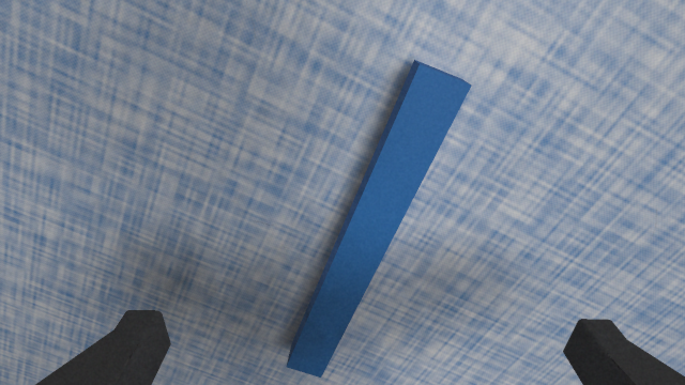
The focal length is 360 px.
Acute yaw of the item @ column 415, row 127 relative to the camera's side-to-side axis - 70°
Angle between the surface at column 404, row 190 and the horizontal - 0°
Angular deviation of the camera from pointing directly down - 26°
